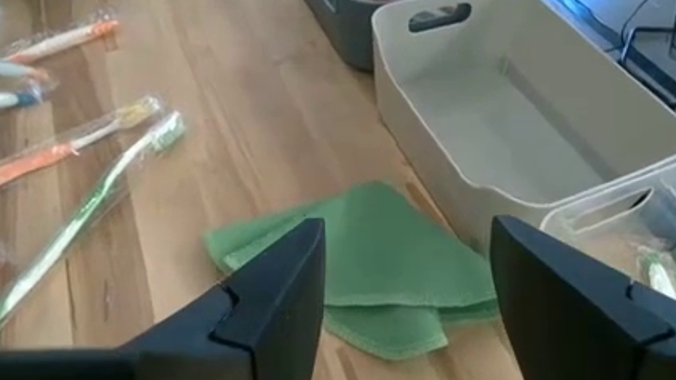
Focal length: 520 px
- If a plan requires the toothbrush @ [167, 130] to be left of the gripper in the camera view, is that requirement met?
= yes
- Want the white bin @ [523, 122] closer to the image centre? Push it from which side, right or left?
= right
